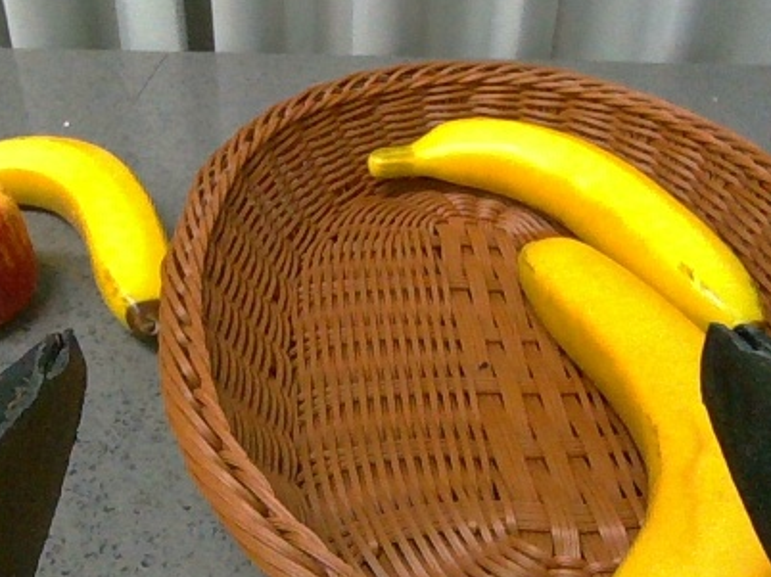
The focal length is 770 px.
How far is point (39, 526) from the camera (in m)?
0.086
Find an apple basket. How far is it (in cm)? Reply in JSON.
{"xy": [394, 439], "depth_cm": 26.7}
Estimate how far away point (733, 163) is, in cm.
33.8
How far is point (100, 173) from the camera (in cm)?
37.9
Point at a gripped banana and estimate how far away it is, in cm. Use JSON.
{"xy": [557, 171], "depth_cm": 36.3}
